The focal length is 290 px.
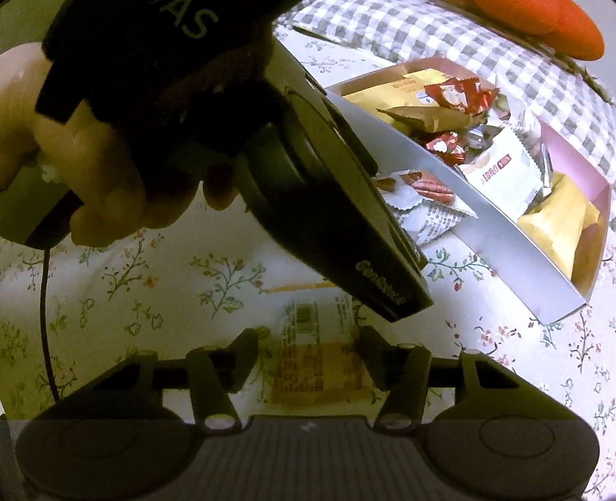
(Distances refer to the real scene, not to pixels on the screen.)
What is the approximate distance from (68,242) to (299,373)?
0.746 ft

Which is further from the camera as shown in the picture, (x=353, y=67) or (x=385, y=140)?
(x=353, y=67)

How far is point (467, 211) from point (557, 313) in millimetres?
100

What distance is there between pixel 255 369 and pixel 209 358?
0.08 metres

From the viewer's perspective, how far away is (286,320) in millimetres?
173

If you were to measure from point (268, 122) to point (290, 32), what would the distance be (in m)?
0.45

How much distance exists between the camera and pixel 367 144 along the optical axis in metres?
0.22

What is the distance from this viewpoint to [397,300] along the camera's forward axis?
3.69 inches

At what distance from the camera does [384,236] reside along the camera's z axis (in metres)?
0.08

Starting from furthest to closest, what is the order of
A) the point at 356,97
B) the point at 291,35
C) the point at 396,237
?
the point at 291,35 > the point at 356,97 > the point at 396,237

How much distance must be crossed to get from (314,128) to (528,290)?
0.19 m

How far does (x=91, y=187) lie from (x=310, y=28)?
45.0 cm

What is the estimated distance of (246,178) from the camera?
0.219 ft

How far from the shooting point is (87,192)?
61 millimetres

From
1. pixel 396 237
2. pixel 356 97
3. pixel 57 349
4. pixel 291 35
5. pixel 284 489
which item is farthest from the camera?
pixel 291 35

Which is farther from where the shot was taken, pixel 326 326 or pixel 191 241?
pixel 191 241

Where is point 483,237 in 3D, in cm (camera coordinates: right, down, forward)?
(12.0, -1.0, 17.8)

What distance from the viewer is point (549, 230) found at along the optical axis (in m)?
0.16

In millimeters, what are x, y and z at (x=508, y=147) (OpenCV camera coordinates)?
(162, -86, 191)

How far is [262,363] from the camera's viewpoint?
0.522 ft

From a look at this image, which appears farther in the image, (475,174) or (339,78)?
(339,78)

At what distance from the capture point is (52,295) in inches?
6.92

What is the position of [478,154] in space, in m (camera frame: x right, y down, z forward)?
(0.128, -0.074, 0.190)
